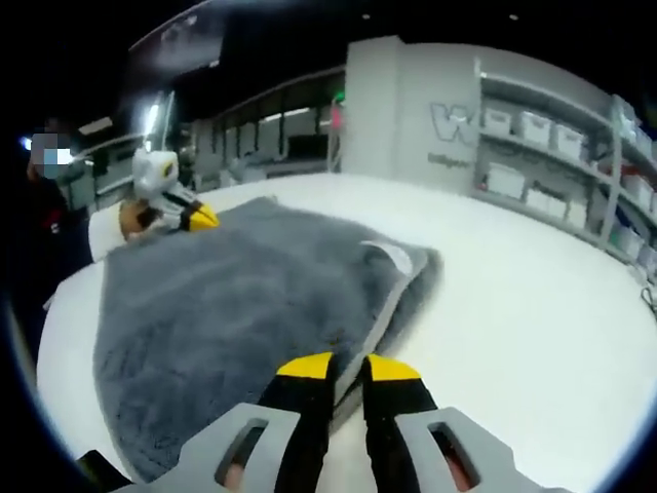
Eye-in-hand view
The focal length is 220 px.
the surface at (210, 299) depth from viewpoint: 6.4 inches
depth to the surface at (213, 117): 151.7 inches
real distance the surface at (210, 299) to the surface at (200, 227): 8.5 inches
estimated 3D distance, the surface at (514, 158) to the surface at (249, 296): 100.9 inches
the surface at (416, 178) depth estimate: 92.8 inches
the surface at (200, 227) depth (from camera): 12.3 inches
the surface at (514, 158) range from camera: 61.7 inches
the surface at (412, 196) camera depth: 25.3 inches
